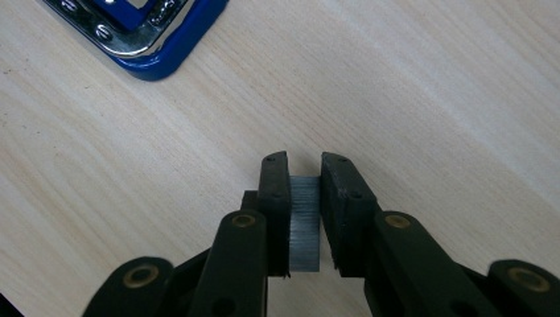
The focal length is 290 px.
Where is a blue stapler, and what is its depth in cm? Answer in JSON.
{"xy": [147, 32], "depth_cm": 10.6}
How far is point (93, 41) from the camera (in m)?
0.11
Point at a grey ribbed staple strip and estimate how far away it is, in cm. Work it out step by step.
Pixel: (304, 222)
Edges: (304, 177), (304, 271)
Size in pixels = 271 - 177 = 94 px
True size ≈ 3.4 cm
Depth = focal length * true size / size in pixels = 290 * 3.4 / 94 = 10.5 cm
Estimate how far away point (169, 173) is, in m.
0.12
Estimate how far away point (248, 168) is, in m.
0.12
